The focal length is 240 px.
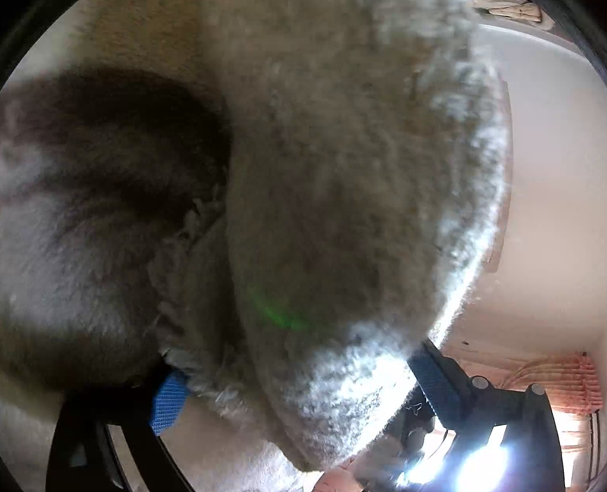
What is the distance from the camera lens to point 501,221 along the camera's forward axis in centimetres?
114.8

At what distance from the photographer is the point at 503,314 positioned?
4.268 ft

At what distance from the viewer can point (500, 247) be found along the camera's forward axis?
3.938 ft

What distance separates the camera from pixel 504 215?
3.695ft

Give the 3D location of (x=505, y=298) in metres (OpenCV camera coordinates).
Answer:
(1.486, 0.353, 1.268)

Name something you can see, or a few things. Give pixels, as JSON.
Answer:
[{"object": "fluffy white fleece garment", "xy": [342, 198]}, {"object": "bright window", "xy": [479, 464]}]

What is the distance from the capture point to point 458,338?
1.61 meters

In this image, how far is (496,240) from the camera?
1.20 meters

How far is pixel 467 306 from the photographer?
147.9cm

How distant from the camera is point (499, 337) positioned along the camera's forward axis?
4.452ft
